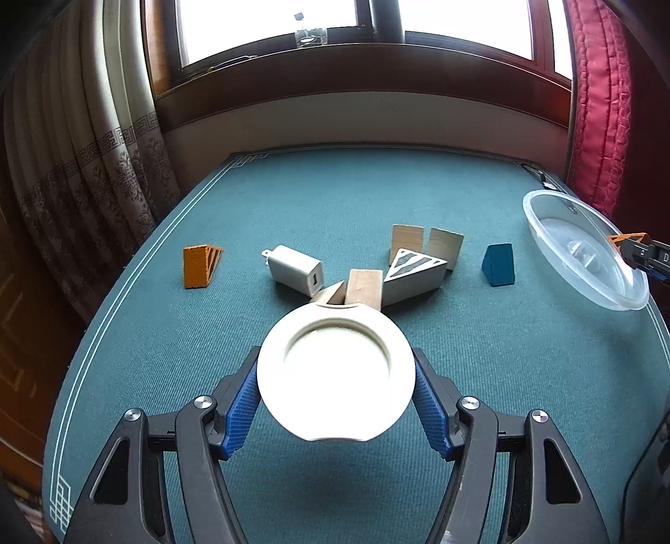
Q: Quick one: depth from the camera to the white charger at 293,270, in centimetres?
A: 19.8
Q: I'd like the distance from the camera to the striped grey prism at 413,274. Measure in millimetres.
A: 184
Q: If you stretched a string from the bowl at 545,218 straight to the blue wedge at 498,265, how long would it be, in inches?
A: 7.3
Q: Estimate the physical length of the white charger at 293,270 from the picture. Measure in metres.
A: 0.058
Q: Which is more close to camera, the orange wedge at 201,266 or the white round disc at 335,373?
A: white round disc
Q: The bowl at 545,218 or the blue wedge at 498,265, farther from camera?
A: bowl
